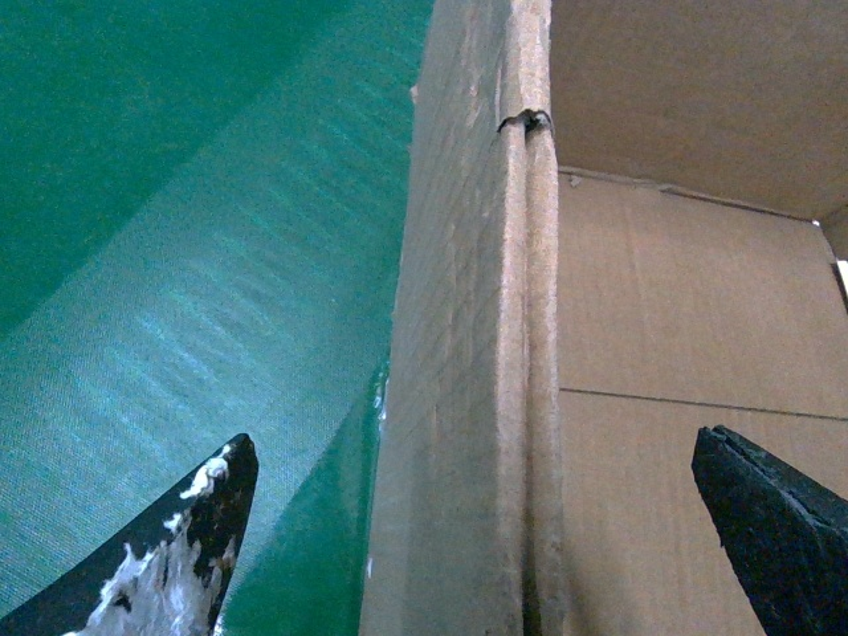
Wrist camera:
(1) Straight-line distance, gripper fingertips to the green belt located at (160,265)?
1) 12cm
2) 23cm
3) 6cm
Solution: 2
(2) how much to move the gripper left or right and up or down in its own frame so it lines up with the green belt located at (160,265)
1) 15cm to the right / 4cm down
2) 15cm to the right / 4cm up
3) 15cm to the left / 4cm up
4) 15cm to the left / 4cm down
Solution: 4
